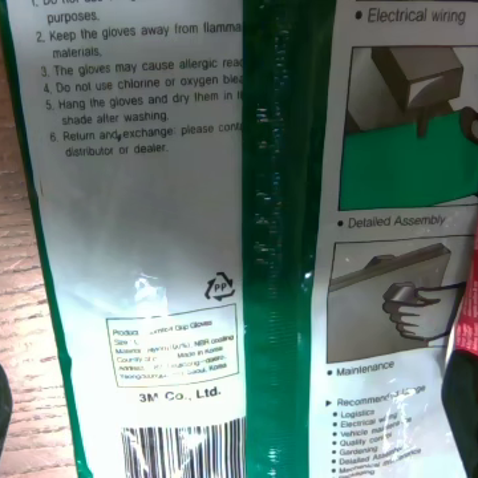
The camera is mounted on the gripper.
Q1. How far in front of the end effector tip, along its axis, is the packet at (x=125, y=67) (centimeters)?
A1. The packet at (x=125, y=67) is 2.7 cm ahead.

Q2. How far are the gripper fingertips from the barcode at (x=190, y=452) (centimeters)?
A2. I'd put it at 4.6 cm.

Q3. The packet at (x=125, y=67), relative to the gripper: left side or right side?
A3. Left, I think.

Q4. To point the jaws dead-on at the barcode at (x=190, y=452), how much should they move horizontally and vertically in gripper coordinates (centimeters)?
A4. Shift 0.8 cm left and 4.1 cm down.

